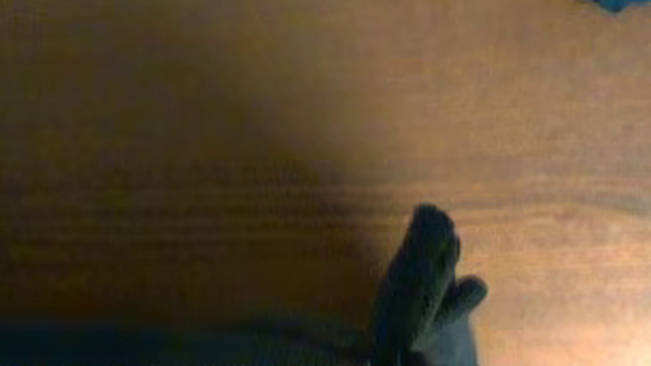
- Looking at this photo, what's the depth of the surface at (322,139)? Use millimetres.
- Roughly 447 millimetres.
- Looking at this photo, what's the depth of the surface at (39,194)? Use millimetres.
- Roughly 502 millimetres.
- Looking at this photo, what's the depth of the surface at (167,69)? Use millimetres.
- Roughly 479 millimetres.
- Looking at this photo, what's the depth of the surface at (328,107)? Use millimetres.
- Roughly 447 millimetres.
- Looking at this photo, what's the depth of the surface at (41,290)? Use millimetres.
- Roughly 500 millimetres.
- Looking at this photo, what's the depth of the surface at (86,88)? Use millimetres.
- Roughly 495 millimetres.
